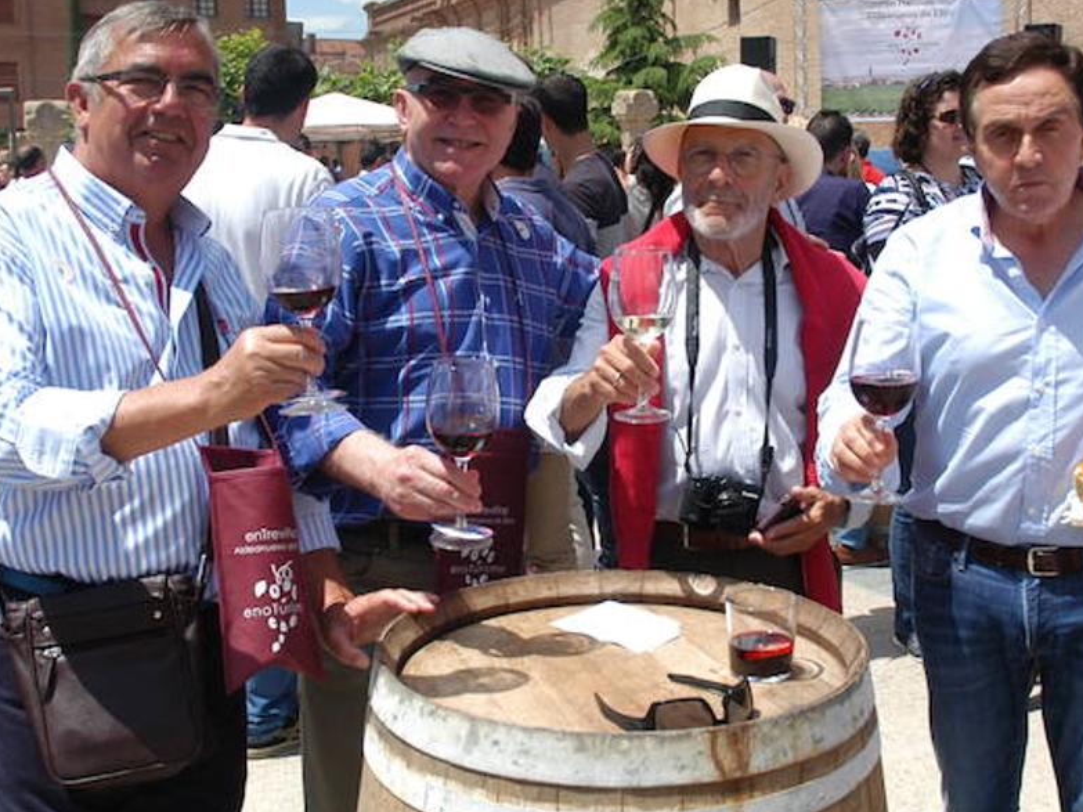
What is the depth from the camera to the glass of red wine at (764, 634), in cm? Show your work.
Opposite edges: (759, 587), (759, 681)
True span across the view: about 15.5 cm
Span in pixels = 681 - 587 = 94 px
Focal length: about 1340 px
Depth = focal length * true span / span in pixels = 1340 * 15.5 / 94 = 221.0 cm
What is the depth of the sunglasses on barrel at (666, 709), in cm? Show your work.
Opposite edges: (598, 709), (754, 695)
True span across the view: about 22.8 cm
Span in pixels = sqrt((754 - 598)^2 + (709 - 695)^2) = 157 px
Depth = focal length * true span / span in pixels = 1340 * 22.8 / 157 = 194.6 cm
